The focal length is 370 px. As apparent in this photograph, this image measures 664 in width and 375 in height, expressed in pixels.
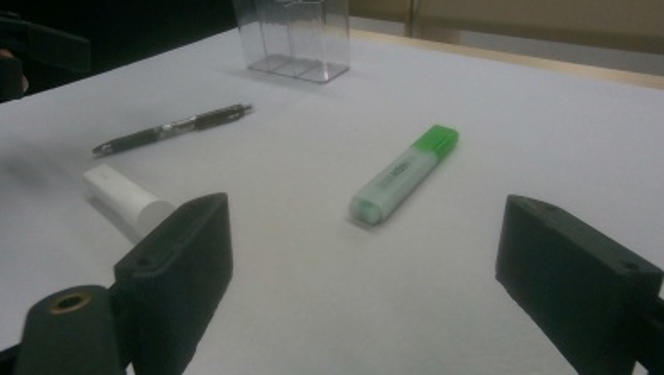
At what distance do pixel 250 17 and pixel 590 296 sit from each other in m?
0.441

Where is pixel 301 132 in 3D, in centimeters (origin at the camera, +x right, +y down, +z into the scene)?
(-2.8, -5.0, 33.5)

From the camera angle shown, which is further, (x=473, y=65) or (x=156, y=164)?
(x=473, y=65)

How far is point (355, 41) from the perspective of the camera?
532 millimetres

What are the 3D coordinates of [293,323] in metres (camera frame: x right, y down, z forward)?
(-0.019, 0.068, 0.183)

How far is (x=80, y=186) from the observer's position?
289mm

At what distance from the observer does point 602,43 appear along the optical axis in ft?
4.643

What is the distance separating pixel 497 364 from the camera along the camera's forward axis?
0.160 m

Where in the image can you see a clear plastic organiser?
[291, 31]

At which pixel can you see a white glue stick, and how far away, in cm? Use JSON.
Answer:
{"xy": [127, 200], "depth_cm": 23.4}

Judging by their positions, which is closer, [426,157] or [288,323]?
[288,323]

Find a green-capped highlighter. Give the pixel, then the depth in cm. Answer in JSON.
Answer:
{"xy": [404, 173], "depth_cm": 25.1}

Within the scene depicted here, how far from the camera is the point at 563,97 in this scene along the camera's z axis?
357mm

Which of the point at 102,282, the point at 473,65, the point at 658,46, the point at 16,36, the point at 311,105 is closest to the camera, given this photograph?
the point at 102,282

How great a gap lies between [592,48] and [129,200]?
5.780ft

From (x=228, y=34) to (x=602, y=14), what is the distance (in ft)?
4.795

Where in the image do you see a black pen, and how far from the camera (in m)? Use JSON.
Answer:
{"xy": [173, 129], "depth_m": 0.344}

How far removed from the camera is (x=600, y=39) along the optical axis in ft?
4.637

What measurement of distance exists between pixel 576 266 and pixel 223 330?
6.30 inches

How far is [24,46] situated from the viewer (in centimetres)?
25.8

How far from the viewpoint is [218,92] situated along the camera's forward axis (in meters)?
0.419
